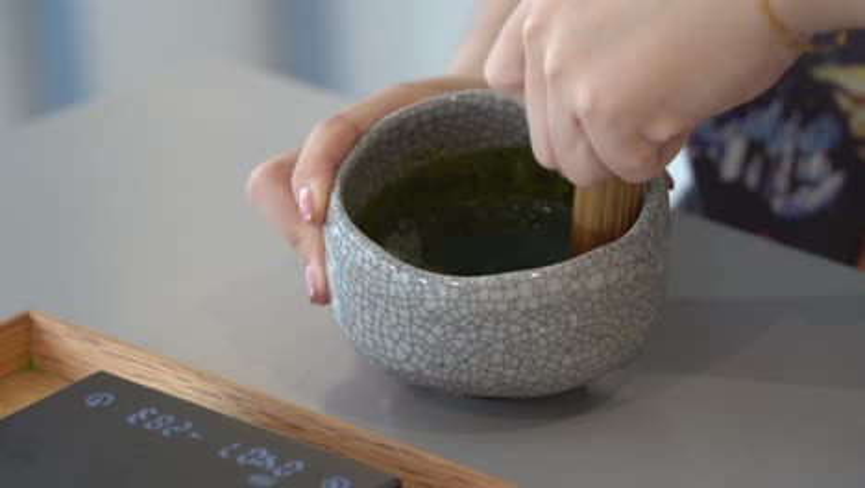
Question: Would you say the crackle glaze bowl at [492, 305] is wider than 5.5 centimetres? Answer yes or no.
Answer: Yes

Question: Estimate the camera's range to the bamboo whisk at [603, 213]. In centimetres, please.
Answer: 69.0

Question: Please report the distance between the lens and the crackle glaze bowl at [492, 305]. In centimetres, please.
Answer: 65.6

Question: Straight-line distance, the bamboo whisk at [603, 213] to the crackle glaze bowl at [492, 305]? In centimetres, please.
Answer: 6.2

